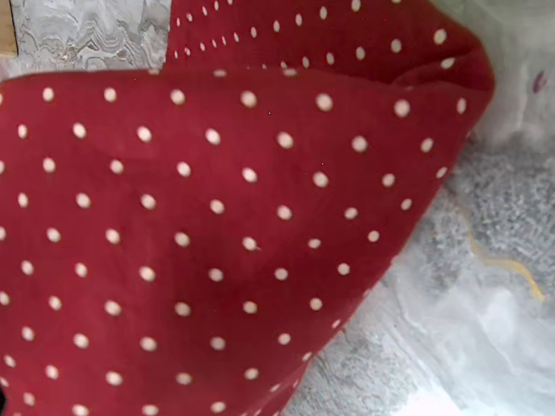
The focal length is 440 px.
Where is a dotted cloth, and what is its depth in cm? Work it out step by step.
Position in the image: (209, 197)
Opposite edges: (0, 87), (340, 329)
Size in pixels = √((340 - 0)² + (329 - 87)²) = 417 px
Physical size ≈ 11.3 cm
Distance = focal length × physical size / size in pixels = 440 × 11.3 / 417 = 11.9 cm
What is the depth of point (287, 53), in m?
0.16
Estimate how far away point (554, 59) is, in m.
0.12
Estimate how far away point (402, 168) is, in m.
0.12
